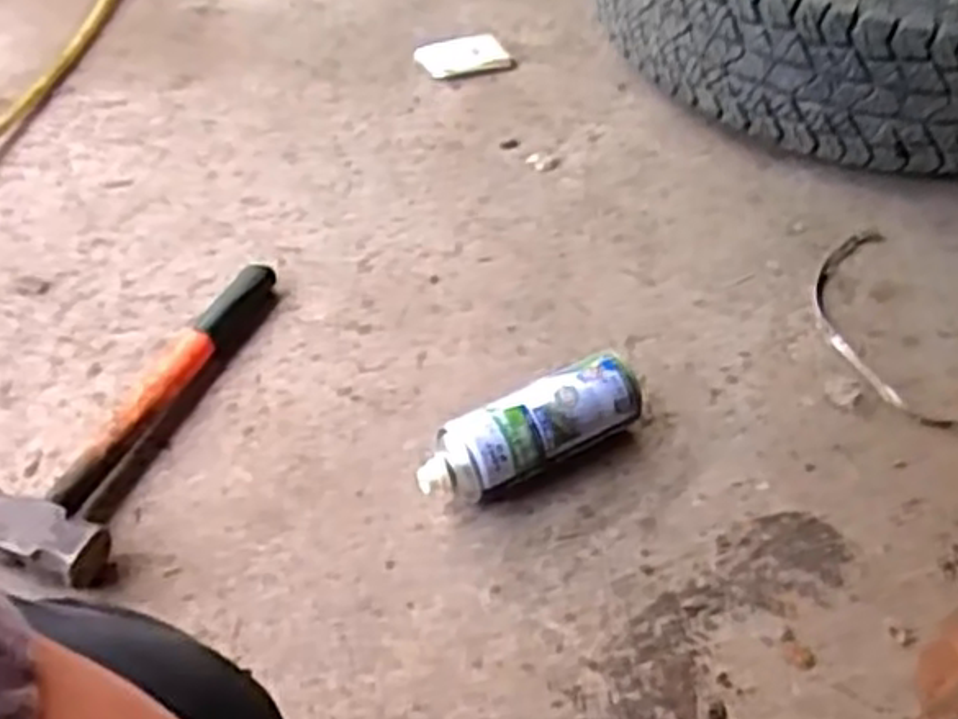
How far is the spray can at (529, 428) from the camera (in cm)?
80.5
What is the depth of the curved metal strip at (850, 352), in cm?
99.2
